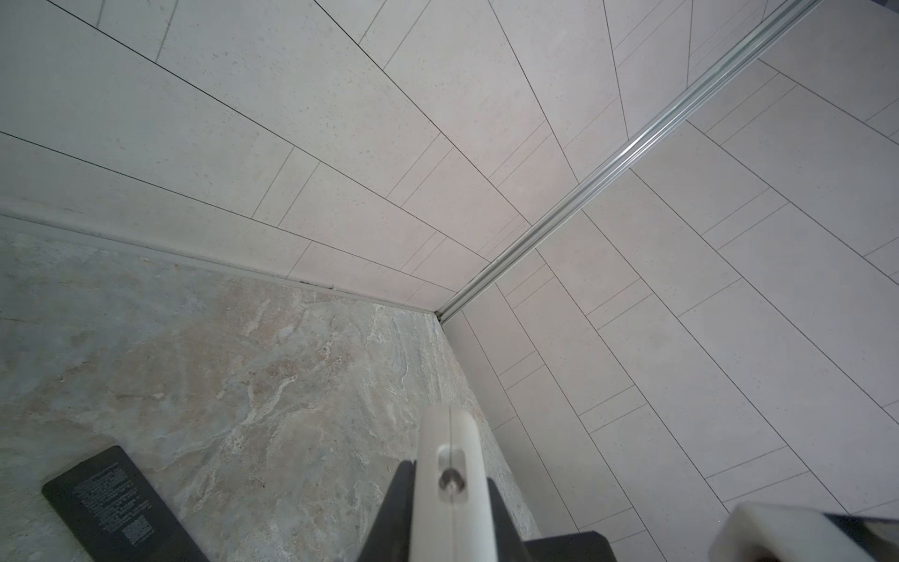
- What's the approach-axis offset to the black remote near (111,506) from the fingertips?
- about 8.9 cm
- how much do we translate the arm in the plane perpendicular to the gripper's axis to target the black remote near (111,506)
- 24.4 cm left, 15.1 cm down
